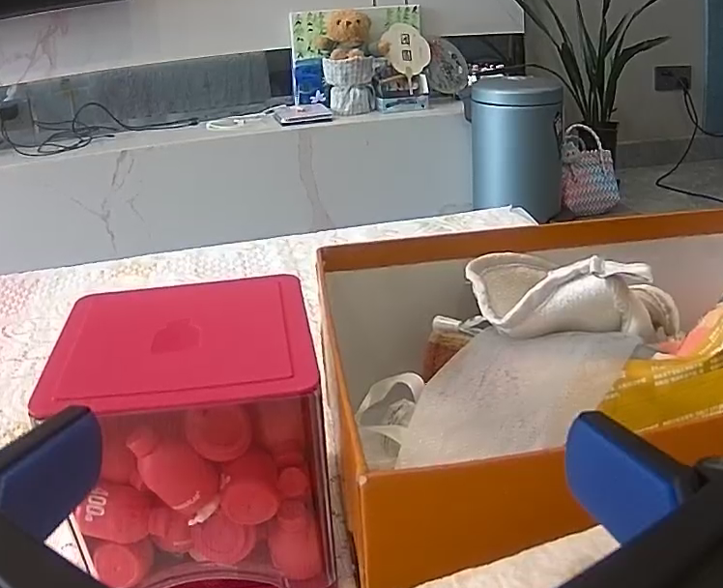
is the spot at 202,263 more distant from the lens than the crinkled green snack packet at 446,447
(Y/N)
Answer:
I'd need a view that shows the crinkled green snack packet, and this one doesn't.
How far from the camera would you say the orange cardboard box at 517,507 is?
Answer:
I'd say 22.8 centimeters.
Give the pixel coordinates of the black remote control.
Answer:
The camera can't see the black remote control from here.
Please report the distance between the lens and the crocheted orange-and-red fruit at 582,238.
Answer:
I can't answer that: there isn't a crocheted orange-and-red fruit in the photo.
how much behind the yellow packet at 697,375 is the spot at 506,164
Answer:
My estimate is 154.1 centimeters.
